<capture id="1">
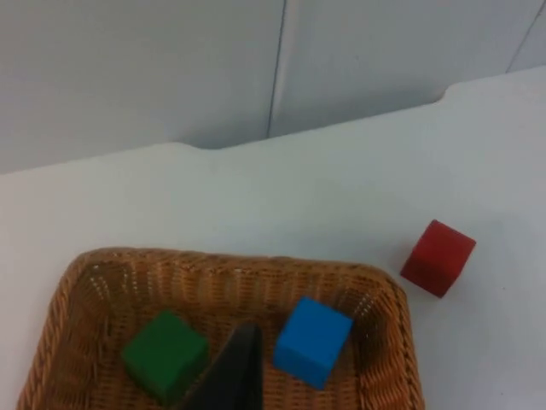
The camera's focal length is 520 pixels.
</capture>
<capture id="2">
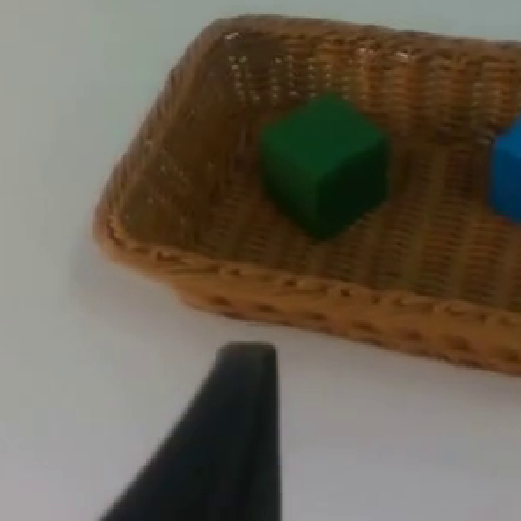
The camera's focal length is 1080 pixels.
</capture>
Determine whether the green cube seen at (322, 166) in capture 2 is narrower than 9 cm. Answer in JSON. {"value": true}
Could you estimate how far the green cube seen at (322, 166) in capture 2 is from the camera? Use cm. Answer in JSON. {"value_cm": 53.6}
